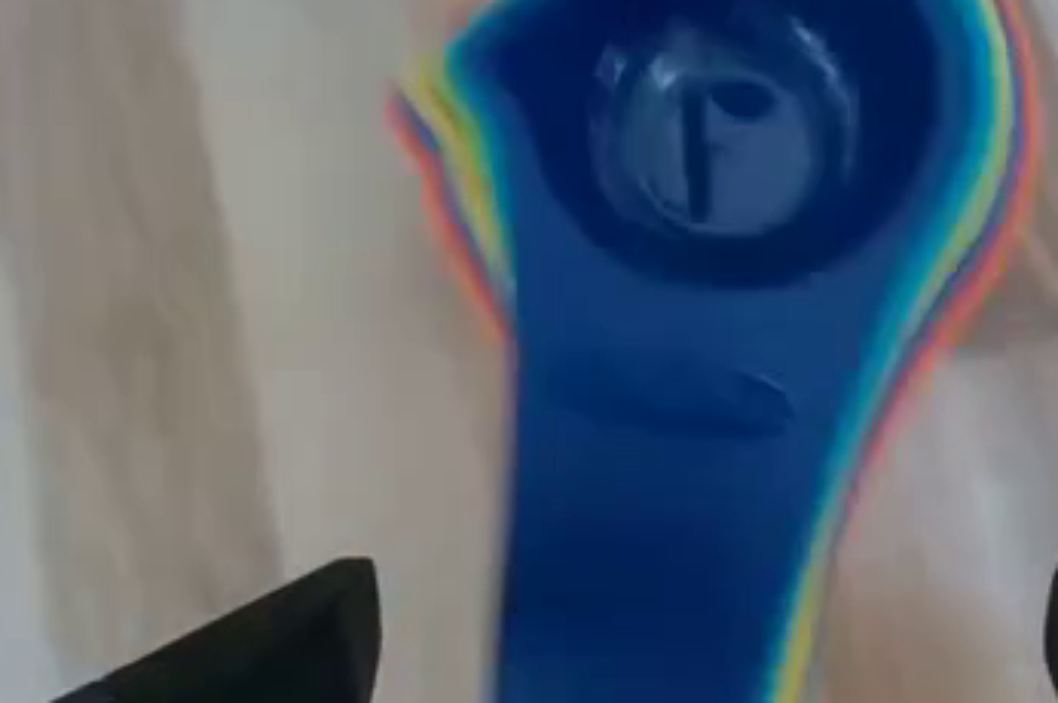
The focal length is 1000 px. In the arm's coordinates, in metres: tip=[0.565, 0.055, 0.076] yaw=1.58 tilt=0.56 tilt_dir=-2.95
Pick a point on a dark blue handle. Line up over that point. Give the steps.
Dark blue handle: pixel (662, 585)
Going straight down, the gripper lands at: (730, 610)
Gap right in the image ≈ -0.008 m
Gap up in the image ≈ 0.003 m
Image right, in the arm's axes = (cos(yaw), sin(yaw)) = (cos(1.58), sin(1.58)) = (-0.009, 1.000)
Image up, in the arm's axes = (-sin(yaw), cos(yaw)) = (-1.000, -0.009)
Move = gap right · image right + gap up · image up = -0.008 · (-0.009, 1.000) + 0.003 · (-1.000, -0.009) = (-0.003, -0.008) m
Goal = tip + move = (0.565, 0.055) + (-0.003, -0.008) = (0.562, 0.047) m
Length of the move = √((-0.003)² + (-0.008)²) = 0.009 m
Lined up before the move (within 0.02 m)? 0.009 < 0.02, so yes
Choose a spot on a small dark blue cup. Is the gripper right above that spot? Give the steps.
Small dark blue cup: pixel (726, 129)
Going straight down, the gripper lands at: (730, 610)
Gap right in the image ≈ 0.001 m
Gap up in the image ≈ 0.058 m
Image right, in the arm's axes = (cos(yaw), sin(yaw)) = (cos(1.58), sin(1.58)) = (-0.009, 1.000)
Image up, in the arm's axes = (-sin(yaw), cos(yaw)) = (-1.000, -0.009)
Move = gap right · image right + gap up · image up = 0.001 · (-0.009, 1.000) + 0.058 · (-1.000, -0.009) = (-0.058, 0.000) m
Goal = tip + move = (0.565, 0.055) + (-0.058, 0.000) = (0.507, 0.055) m
Length of the move = √((-0.058)² + 0.000²) = 0.058 m
Lined up (within 0.02 m)? 0.058 ≥ 0.02, so no
